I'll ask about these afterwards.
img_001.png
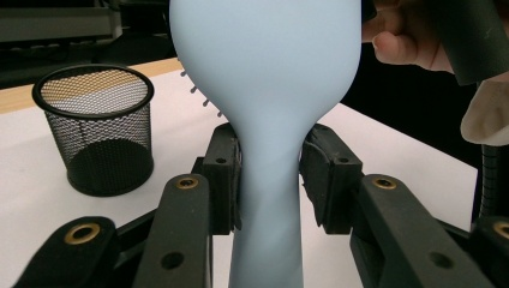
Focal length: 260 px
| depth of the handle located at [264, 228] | 0.093m |
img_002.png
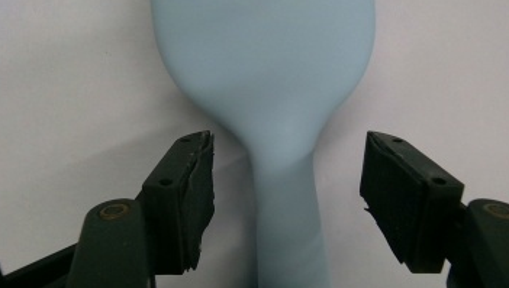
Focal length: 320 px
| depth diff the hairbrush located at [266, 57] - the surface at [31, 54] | -0.026m |
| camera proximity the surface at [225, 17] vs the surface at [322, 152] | The surface at [225, 17] |
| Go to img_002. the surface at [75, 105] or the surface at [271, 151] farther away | The surface at [75, 105] |
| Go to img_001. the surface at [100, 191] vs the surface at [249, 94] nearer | The surface at [249, 94] |
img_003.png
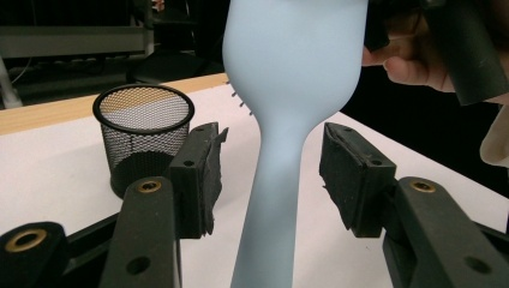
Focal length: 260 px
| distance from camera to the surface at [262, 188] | 0.111m |
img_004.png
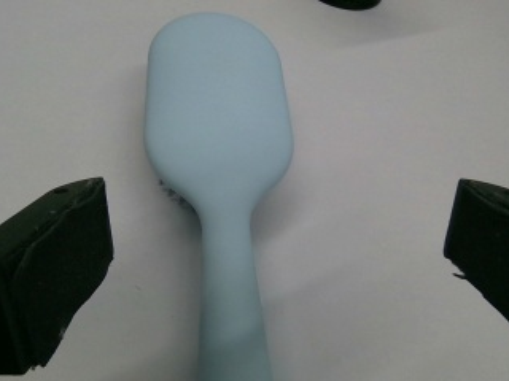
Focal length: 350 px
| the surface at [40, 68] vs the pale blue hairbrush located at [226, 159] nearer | The pale blue hairbrush located at [226, 159] |
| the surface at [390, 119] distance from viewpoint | 0.238m |
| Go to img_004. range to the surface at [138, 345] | 0.141m |
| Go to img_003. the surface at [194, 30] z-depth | 2.009m |
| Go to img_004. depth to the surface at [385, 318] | 0.164m |
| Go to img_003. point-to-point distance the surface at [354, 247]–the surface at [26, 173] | 0.363m |
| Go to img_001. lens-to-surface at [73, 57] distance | 1.737m |
